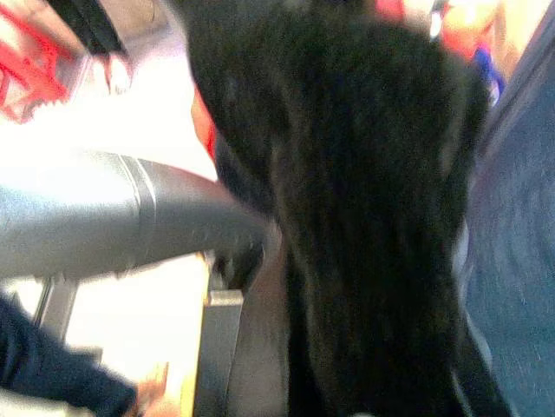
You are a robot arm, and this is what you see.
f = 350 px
sensor-to-surface at (253,335) distance: 6.8 cm
the surface at (240,358) camera distance: 6.8 cm
range to the surface at (238,349): 7.0 cm
the surface at (253,335) to the surface at (238,349) dist: 0.5 cm
